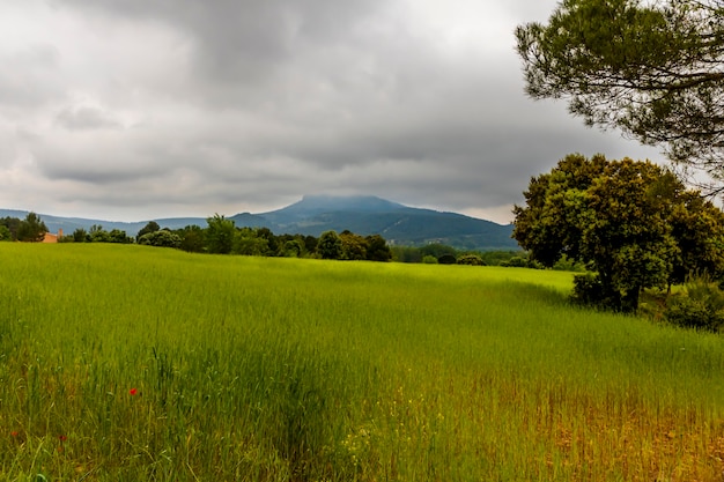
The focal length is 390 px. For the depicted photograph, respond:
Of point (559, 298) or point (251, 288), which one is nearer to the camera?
point (251, 288)

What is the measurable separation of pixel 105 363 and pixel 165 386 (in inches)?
48.3

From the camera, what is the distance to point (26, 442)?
3.52 metres

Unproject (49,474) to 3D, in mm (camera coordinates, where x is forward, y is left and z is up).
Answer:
(2998, 2431, -1816)

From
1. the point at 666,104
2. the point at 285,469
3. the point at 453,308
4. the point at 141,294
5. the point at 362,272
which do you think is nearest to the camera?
the point at 285,469

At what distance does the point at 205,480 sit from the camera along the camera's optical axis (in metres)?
3.18

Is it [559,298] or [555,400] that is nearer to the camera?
[555,400]

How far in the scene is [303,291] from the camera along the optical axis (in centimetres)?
1486

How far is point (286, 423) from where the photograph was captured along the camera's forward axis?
4.21 metres

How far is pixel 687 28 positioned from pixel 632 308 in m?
12.3

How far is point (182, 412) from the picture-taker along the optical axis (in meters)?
3.84

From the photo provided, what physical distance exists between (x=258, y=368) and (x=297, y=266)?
2414 cm

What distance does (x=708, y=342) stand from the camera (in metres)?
9.80

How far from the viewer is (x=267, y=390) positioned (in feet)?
14.8

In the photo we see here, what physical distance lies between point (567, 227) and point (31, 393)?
54.2ft

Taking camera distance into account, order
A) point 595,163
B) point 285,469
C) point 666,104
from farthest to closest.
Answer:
point 595,163, point 666,104, point 285,469

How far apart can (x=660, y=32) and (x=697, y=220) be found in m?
11.8

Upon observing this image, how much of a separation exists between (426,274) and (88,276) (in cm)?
1992

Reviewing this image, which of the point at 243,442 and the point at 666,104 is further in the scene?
the point at 666,104

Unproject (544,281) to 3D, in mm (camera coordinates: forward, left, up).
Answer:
(28344, -13384, -2974)

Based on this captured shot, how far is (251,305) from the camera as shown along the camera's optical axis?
1091 cm

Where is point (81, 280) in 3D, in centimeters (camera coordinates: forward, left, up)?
(1223, 890, -125)

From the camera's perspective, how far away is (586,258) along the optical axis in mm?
15484
